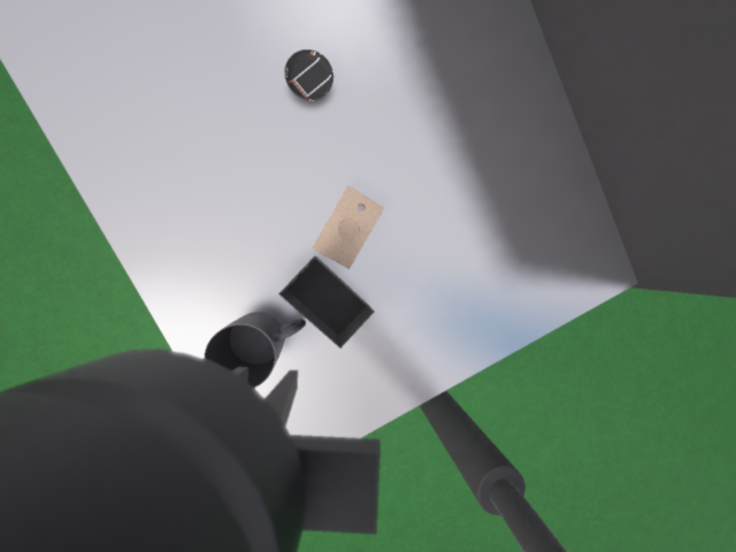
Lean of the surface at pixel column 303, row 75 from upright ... 90 degrees
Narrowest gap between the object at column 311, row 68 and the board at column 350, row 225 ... 13 centimeters
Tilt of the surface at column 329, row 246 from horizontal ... 0 degrees
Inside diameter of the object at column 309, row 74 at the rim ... 7 centimeters
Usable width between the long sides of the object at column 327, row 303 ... 7 centimeters
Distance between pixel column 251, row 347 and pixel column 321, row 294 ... 14 centimeters
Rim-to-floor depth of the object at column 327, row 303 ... 6 centimeters
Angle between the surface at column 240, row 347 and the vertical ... 89 degrees
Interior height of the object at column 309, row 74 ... 1 centimeter
